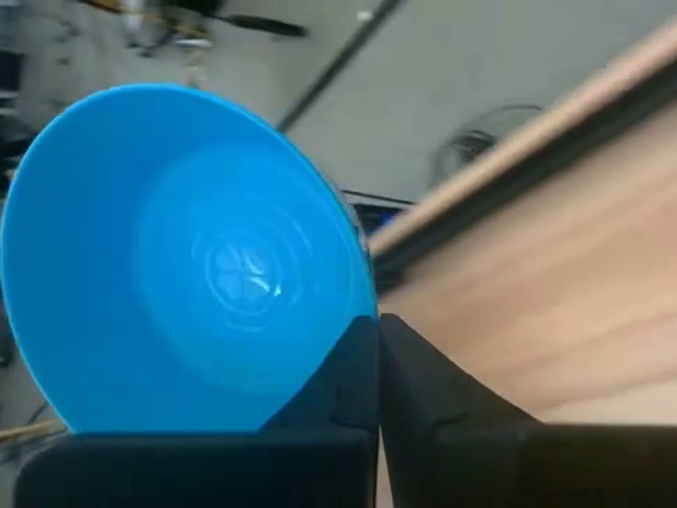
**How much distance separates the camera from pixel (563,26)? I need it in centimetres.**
107.6 centimetres from the camera.

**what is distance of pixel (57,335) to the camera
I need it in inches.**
5.7 inches, roughly.

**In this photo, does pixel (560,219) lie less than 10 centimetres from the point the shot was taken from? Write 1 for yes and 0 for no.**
0

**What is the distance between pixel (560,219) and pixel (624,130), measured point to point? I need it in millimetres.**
About 61 millimetres apart.

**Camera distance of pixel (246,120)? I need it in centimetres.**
About 12.0 centimetres from the camera.

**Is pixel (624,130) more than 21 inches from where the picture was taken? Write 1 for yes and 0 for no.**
0

